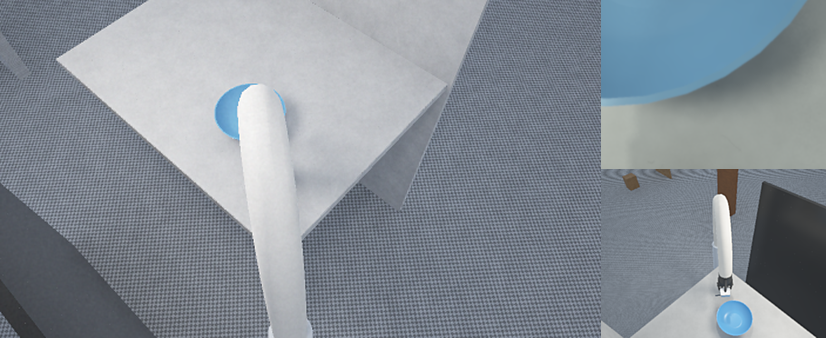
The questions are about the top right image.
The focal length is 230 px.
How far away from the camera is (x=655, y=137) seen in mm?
134

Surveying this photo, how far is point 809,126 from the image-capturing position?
13.4 cm

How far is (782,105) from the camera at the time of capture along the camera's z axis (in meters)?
0.135

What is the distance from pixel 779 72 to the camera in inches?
5.34

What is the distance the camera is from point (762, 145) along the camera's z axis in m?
0.134

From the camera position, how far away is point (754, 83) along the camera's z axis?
5.33 inches
